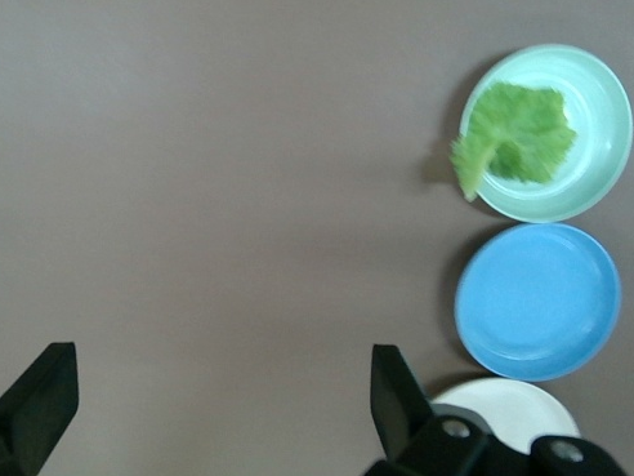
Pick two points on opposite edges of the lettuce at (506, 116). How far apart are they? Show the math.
Physical size ≈ 11.5 cm
Endpoints: (498, 82), (521, 180)
Size in pixels = √((521 − 498)² + (180 − 82)²) = 101 px
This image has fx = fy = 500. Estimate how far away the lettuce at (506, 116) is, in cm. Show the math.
Distance = focal length × physical size / size in pixels = 500 × 11.5 / 101 = 56.9 cm
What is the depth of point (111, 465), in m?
0.63
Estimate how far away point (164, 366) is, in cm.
61.0
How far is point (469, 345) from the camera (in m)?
0.60
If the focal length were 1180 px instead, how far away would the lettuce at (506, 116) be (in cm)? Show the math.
Distance = focal length × physical size / size in pixels = 1180 × 11.5 / 101 = 134.4 cm
